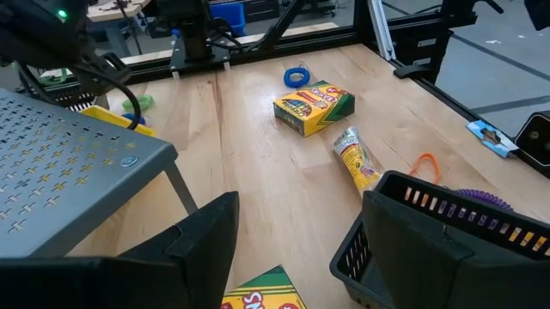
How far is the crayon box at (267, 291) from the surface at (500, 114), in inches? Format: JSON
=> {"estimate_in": 82.5}
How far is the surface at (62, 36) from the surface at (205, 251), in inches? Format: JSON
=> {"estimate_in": 9.6}
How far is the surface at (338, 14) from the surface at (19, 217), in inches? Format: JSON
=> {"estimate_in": 152.2}
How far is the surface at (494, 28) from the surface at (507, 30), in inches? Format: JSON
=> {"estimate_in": 4.4}
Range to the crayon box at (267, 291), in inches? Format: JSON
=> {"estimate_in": 8.1}
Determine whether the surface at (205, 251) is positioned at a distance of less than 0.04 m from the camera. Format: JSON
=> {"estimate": false}
